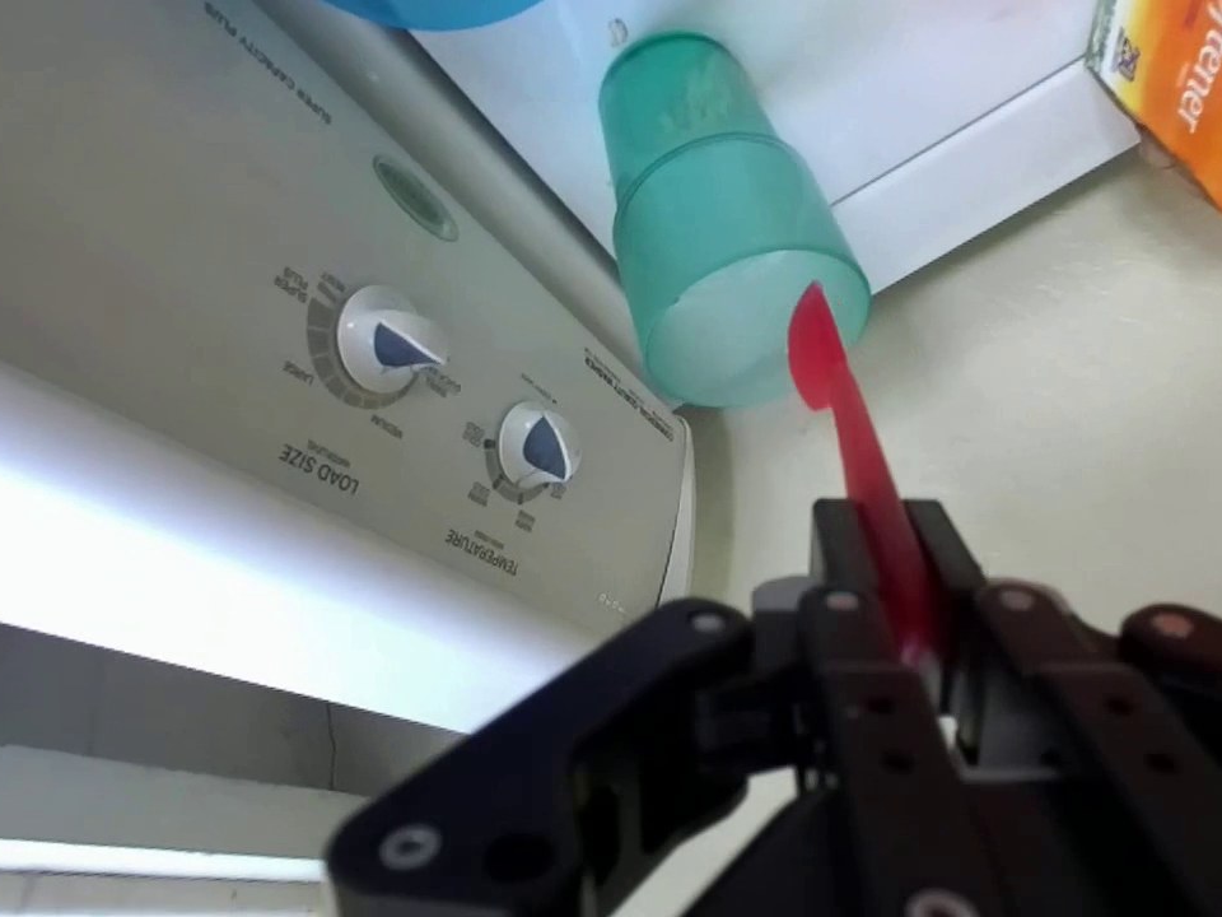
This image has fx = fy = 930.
length the green cup please
Answer:
about 15.5 centimetres
How much is the width of the green cup?
Answer:
about 7.8 centimetres
Can you tell how far the green cup is from the camera?
Answer:
about 31.4 centimetres
